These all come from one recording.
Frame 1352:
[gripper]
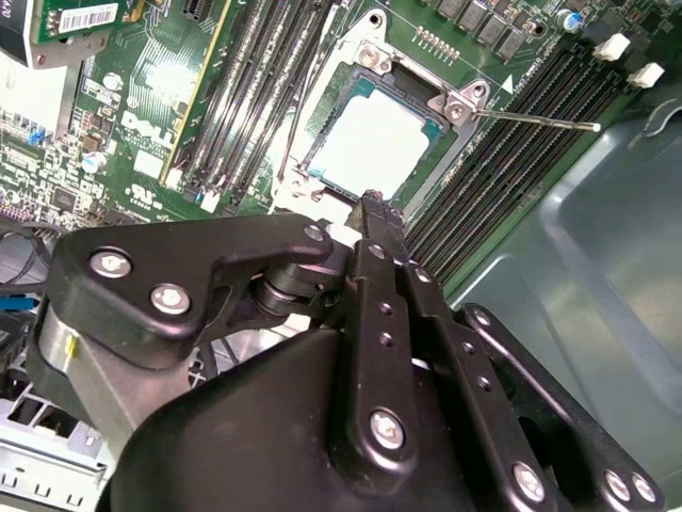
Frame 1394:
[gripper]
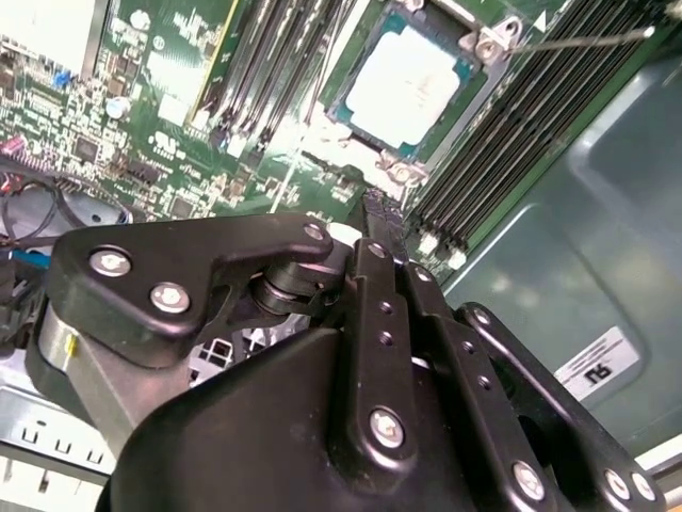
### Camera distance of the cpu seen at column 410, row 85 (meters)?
about 0.197m

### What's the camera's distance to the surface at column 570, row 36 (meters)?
about 0.189m

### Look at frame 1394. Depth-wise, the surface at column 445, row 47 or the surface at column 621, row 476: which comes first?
the surface at column 621, row 476

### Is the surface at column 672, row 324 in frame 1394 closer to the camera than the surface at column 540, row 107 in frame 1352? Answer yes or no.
yes

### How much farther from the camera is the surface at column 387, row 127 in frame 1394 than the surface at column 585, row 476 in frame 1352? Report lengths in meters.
0.128m

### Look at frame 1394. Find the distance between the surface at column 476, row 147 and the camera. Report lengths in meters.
about 0.217m

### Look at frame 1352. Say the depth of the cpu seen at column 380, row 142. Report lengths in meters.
about 0.199m

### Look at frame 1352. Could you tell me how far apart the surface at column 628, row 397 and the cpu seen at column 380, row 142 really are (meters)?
about 0.139m

